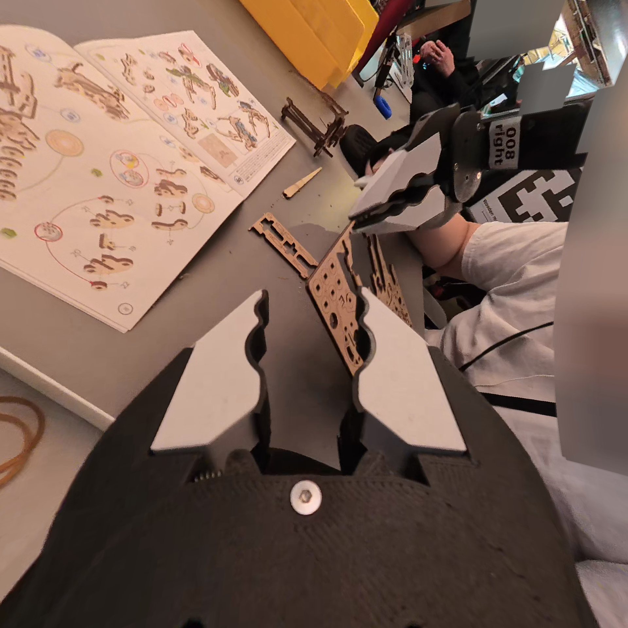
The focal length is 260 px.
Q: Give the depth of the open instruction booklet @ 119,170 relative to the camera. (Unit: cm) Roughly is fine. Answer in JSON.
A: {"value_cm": 16}
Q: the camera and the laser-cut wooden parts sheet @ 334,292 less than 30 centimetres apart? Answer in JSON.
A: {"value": true}
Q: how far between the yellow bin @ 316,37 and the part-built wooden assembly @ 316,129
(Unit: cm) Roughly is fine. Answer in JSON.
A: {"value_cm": 14}
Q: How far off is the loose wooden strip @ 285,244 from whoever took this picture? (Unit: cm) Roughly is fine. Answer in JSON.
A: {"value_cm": 25}
